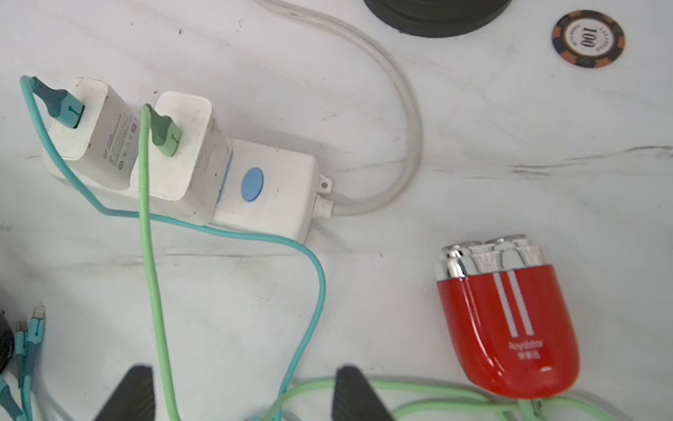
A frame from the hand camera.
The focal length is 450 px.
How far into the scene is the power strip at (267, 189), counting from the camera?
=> 0.269 m
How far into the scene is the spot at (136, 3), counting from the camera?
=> 0.336 m
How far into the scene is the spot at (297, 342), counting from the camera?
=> 0.278 m
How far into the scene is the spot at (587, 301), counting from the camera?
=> 0.286 m
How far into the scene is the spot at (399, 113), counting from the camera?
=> 0.312 m
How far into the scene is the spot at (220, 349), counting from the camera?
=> 0.277 m
